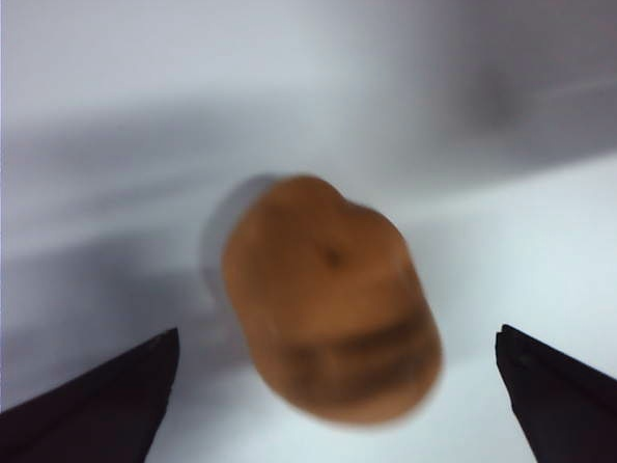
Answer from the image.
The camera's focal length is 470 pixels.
my fingertips and the potato at pixel x=329, y=297: how far apart? Reply in plain English.
Answer: Looks like 31 mm.
